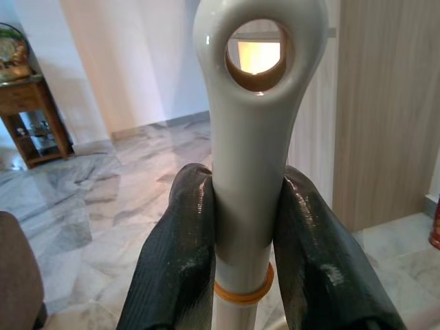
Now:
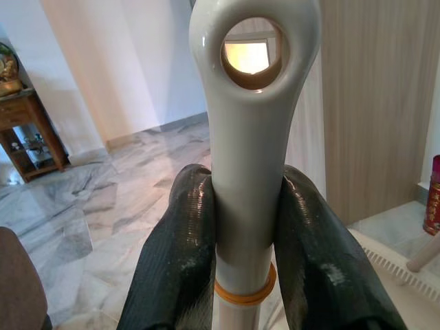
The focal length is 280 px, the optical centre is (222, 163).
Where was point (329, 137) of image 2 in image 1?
[340, 142]
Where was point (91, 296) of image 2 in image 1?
[88, 287]
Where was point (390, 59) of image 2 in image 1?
[408, 66]
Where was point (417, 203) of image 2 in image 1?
[424, 215]
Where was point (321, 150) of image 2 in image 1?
[330, 155]
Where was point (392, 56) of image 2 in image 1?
[411, 63]
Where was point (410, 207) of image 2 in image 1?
[416, 219]
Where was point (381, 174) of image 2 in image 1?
[390, 184]
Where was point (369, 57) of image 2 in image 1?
[387, 63]
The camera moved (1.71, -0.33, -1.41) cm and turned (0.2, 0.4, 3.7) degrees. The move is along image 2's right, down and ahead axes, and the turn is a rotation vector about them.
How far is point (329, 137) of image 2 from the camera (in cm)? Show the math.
Same point in image 1: (340, 142)
Lens distortion: small
With the camera's turn undone = (340, 142) rotated by (-0.2, -0.4, -3.7) degrees = (336, 136)
Parallax in x = 336 − 329 = 7 px, too small to triangulate
Depth by eye ≈ 91.0 cm
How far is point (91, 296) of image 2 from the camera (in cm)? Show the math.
Same point in image 1: (88, 287)
Lens distortion: small
With the camera's turn undone = (88, 287) rotated by (-0.2, -0.4, -3.7) degrees = (94, 297)
Parallax in x = 94 − 91 = 3 px, too small to triangulate
Depth by eye ≈ 106.4 cm
